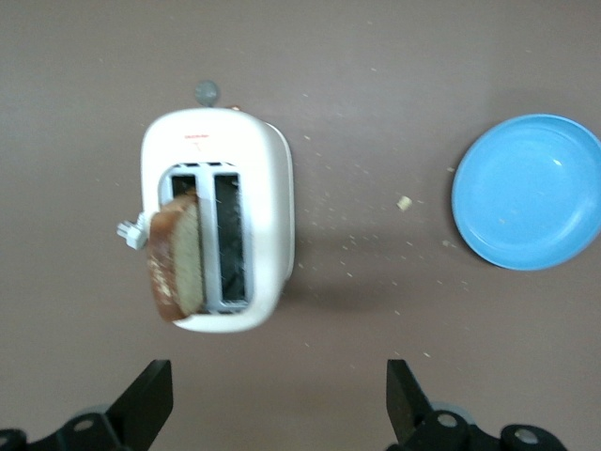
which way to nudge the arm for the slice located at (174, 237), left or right Left.
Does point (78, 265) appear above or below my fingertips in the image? Above.
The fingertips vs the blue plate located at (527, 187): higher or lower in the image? Lower.
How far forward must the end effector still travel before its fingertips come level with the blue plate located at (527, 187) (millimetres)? 319 mm.
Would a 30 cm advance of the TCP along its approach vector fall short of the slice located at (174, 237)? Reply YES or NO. NO.
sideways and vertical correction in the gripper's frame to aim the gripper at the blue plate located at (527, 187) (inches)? 11.9 in to the right / 3.5 in up.
